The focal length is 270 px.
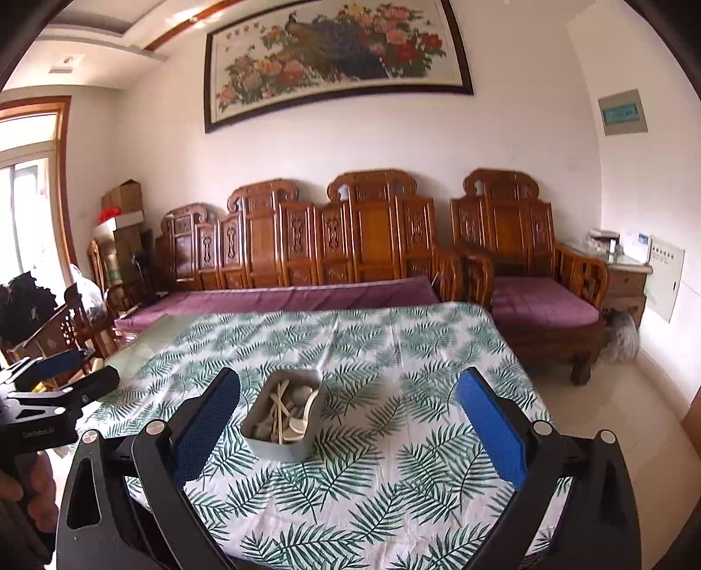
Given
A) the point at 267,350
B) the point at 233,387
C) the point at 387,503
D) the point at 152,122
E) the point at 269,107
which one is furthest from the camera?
the point at 152,122

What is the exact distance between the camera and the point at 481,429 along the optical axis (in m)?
0.089

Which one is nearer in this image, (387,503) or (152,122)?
(387,503)

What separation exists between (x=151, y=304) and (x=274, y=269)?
0.964 m

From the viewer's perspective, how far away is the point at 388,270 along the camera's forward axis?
4.997 feet

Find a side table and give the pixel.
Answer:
(622, 271)

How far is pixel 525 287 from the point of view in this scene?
46.56 inches

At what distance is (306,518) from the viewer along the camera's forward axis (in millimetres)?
289

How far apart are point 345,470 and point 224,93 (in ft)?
7.019

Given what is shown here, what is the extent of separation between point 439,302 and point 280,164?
4.092 feet

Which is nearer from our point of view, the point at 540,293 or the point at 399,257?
the point at 540,293

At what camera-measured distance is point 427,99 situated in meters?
1.245

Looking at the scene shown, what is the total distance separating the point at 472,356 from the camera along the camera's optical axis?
0.619 m

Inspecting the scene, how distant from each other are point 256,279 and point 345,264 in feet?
1.936

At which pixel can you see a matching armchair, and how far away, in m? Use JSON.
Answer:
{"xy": [525, 271], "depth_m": 1.361}

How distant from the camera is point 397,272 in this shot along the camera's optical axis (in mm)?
1518

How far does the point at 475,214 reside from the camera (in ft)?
4.553

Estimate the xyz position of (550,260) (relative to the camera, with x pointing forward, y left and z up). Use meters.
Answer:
(1.305, -1.234, 0.219)

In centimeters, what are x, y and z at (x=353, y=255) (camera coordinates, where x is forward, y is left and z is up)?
(154.3, -2.7, 23.1)
